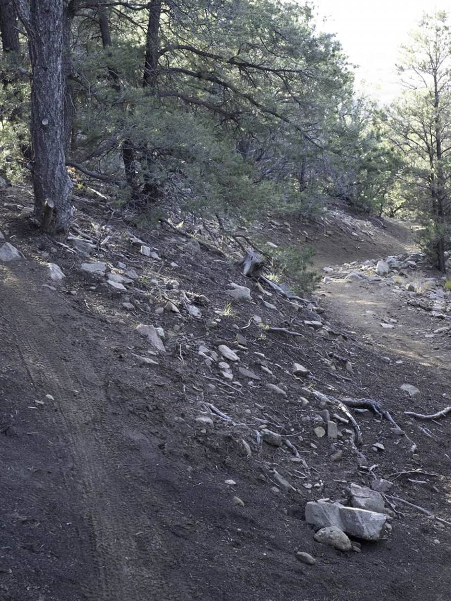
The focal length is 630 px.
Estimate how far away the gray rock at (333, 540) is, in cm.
433.6
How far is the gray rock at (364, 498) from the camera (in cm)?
499.2
